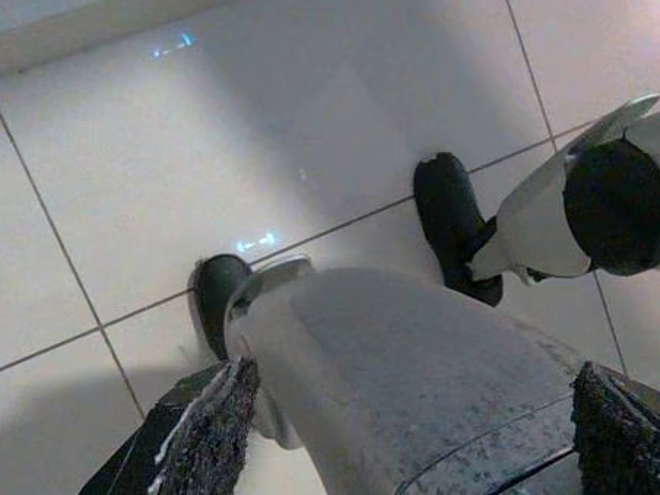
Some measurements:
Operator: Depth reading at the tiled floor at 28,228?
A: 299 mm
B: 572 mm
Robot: B: 572 mm
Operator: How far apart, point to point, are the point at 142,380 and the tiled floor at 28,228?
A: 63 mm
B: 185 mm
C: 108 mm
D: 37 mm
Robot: B: 185 mm
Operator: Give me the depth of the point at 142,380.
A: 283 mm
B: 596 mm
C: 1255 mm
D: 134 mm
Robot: B: 596 mm
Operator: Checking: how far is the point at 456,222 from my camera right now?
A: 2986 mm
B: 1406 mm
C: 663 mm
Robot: C: 663 mm
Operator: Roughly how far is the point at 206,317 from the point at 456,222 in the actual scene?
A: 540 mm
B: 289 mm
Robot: B: 289 mm
